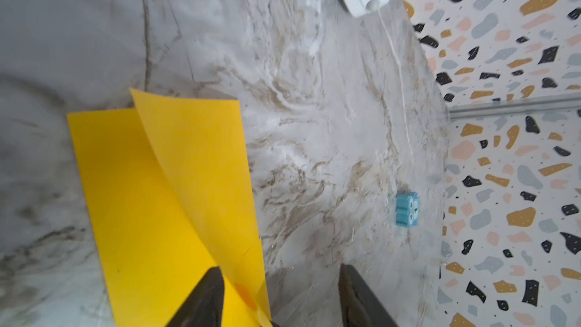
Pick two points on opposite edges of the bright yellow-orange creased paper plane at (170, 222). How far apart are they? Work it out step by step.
Physical size ≈ 9.5 cm
Edge pixels: (94, 235), (254, 209)
Size in pixels = sqrt((254 - 94)^2 + (235 - 209)^2) = 162 px
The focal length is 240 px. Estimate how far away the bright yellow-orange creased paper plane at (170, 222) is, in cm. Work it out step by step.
Depth = focal length * physical size / size in pixels = 240 * 9.5 / 162 = 14.1 cm
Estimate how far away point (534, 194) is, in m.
0.601
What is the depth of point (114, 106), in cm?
12.5
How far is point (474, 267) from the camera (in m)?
0.625
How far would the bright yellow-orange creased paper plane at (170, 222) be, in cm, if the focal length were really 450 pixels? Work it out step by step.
Depth = focal length * physical size / size in pixels = 450 * 9.5 / 162 = 26.4 cm
